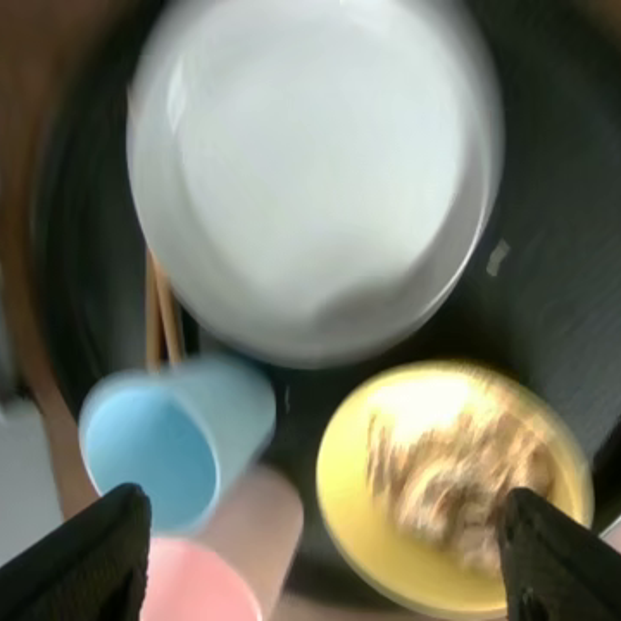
In the photo, the black tray near (580, 307) is found to the right of the gripper.
I need to move sideways to line up with the light-blue cup near (213, 395), and the move is 2.1 inches left.
The gripper's remaining advance to be level with the black tray near (580, 307) is 6.3 inches.
